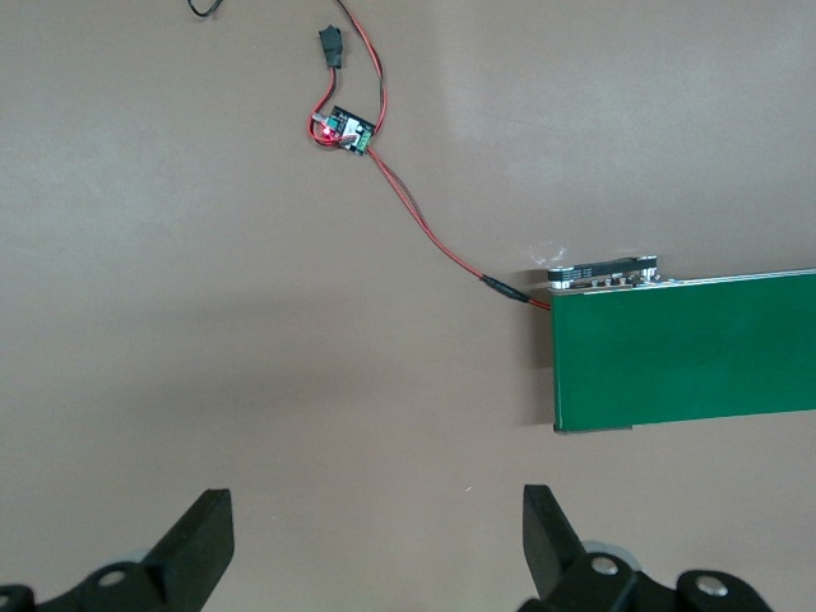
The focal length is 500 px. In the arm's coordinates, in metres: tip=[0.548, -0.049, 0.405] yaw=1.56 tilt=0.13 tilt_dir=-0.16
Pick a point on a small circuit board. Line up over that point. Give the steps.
Small circuit board: at (355, 133)
Going straight down, the gripper lands at: (410, 287)
Gap right in the picture ≈ -0.055 m
Gap up in the picture ≈ 0.168 m
Picture right, in the arm's axes = (cos(yaw), sin(yaw)) = (cos(1.56), sin(1.56)) = (0.011, 1.000)
Picture up, in the arm's axes = (-sin(yaw), cos(yaw)) = (-1.000, 0.011)
Move = gap right * picture right + gap up * picture up = -0.055 * (0.011, 1.000) + 0.168 * (-1.000, 0.011) = (-0.169, -0.053) m
Goal = tip + move = (0.548, -0.049) + (-0.169, -0.053) = (0.379, -0.102) m
Distance to move = sqrt((-0.169)^2 + (-0.053)^2) = 0.177 m
Lined up before moving (within 0.02 m)? 0.177 >= 0.02, so no
